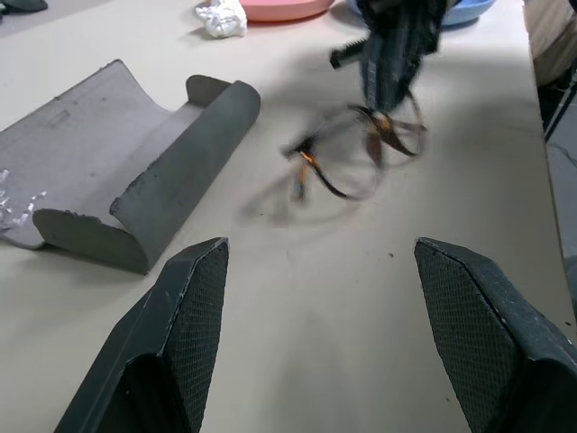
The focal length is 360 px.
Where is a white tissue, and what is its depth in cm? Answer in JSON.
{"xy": [223, 18], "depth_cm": 40.7}
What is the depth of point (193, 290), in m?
0.074
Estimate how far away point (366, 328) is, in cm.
14.7
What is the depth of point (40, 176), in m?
0.215
